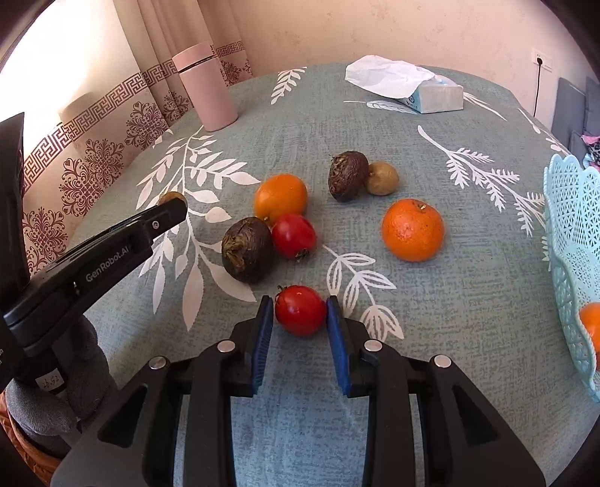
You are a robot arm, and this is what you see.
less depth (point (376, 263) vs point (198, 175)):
point (376, 263)
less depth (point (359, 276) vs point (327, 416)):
point (327, 416)
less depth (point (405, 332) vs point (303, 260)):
point (405, 332)
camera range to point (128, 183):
29.2 centimetres
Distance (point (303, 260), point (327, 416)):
9.8 centimetres
